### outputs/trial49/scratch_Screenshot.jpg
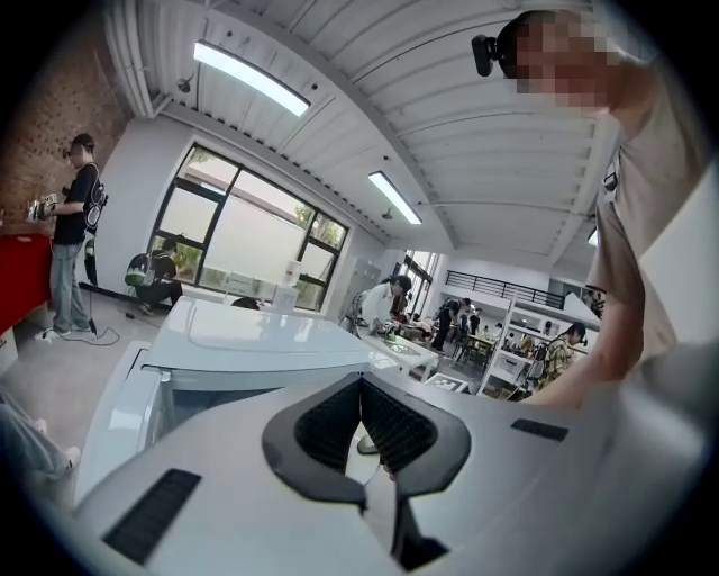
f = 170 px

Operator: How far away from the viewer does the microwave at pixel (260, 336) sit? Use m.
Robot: About 0.28 meters.
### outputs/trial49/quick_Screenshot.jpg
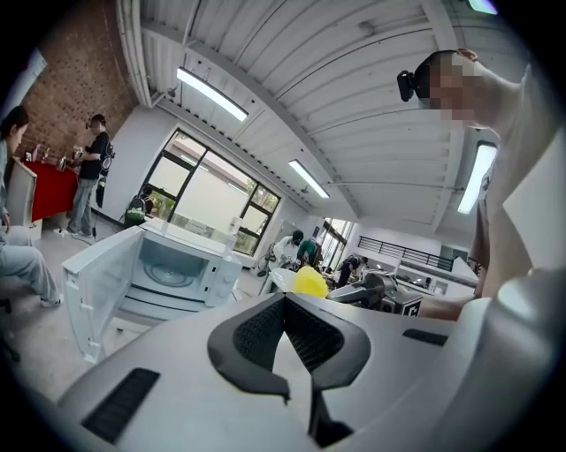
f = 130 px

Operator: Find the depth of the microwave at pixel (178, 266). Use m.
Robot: I'd estimate 0.60 meters.
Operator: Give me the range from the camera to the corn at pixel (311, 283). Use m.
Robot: Roughly 0.23 meters from the viewpoint.
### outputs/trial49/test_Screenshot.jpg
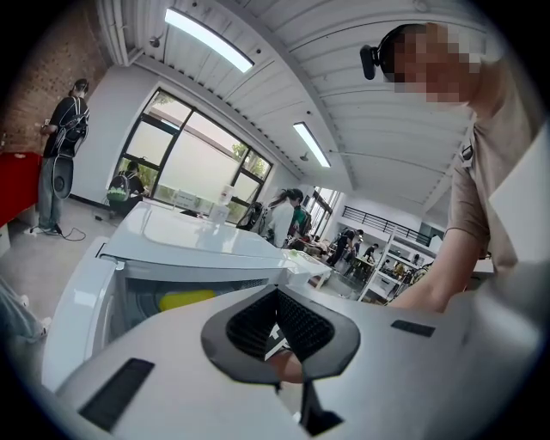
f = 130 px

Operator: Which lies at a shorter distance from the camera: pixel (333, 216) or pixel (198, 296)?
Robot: Pixel (198, 296) sits closer.
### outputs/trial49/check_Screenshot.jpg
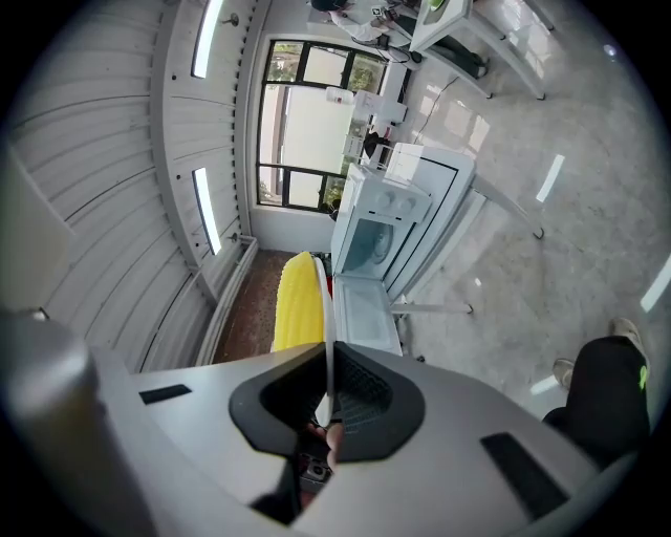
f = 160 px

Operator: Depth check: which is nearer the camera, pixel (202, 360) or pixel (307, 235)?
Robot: pixel (202, 360)
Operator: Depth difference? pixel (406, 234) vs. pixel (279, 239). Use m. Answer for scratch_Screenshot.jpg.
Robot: 1.05 meters more distance.
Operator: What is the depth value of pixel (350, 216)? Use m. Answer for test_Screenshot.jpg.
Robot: 6.12 meters or so.
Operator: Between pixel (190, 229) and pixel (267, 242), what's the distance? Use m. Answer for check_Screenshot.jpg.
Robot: roughly 2.18 meters
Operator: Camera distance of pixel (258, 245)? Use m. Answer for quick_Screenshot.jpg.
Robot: Roughly 4.27 meters.
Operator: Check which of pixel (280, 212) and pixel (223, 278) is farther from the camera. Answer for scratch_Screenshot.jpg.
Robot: The farther one is pixel (280, 212).
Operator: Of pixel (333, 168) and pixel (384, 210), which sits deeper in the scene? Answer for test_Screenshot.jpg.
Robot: Pixel (384, 210) lies farther out.
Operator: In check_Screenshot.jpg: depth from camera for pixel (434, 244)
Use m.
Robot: It's roughly 0.49 meters from the lens.
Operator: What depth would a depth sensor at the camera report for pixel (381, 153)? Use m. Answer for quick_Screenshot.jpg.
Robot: I'd say 1.51 meters.
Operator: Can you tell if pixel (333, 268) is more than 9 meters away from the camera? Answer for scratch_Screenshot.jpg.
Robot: No
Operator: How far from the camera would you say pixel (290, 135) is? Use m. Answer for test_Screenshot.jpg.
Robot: Maybe 2.58 meters.
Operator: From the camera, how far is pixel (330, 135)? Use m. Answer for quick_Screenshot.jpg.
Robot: The depth is 1.68 meters.
